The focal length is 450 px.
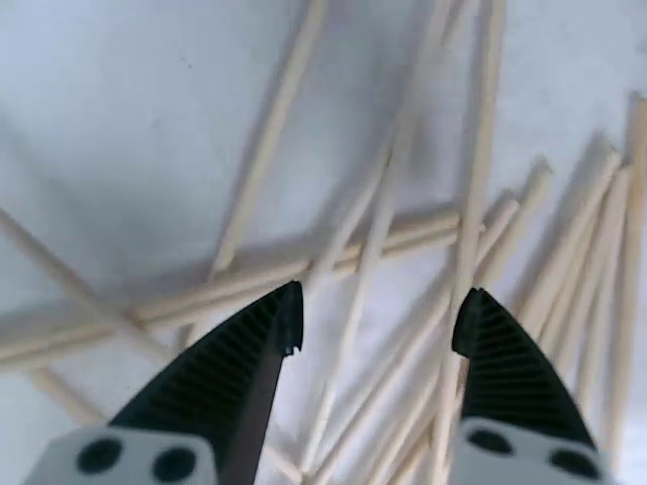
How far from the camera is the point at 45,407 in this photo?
15.6 cm

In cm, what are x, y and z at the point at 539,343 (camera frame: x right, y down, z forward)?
(7.4, 3.6, 16.5)

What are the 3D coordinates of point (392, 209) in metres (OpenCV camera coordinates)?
(0.020, -0.011, 0.151)

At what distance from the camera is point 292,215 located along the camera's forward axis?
149mm

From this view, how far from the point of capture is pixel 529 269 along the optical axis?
0.159 m

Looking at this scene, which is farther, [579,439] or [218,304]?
[218,304]

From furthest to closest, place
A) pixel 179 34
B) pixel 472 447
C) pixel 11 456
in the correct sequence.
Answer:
pixel 11 456, pixel 179 34, pixel 472 447

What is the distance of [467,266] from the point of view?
15.6 centimetres

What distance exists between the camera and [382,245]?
0.153 m

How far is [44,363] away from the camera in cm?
15.2

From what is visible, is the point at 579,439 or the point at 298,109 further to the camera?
the point at 298,109

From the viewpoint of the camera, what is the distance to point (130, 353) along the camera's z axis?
0.505 feet

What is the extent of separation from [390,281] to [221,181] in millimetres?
65

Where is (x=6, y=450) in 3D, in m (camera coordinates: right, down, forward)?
(-0.116, 0.073, 0.160)

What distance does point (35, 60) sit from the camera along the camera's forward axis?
0.437 ft

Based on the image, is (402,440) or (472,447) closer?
(472,447)

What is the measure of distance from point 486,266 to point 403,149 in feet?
0.163

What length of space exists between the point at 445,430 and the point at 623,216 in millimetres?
99

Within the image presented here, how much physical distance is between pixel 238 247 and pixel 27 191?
0.066 metres

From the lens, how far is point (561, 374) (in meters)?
0.169

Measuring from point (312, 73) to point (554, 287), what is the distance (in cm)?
11.0

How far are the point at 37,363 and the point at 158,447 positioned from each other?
105mm

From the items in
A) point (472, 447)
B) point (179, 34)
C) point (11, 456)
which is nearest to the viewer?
point (472, 447)
